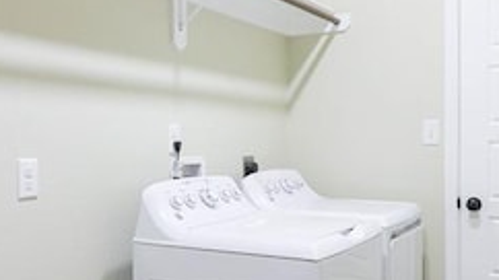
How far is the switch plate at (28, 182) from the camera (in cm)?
180.0
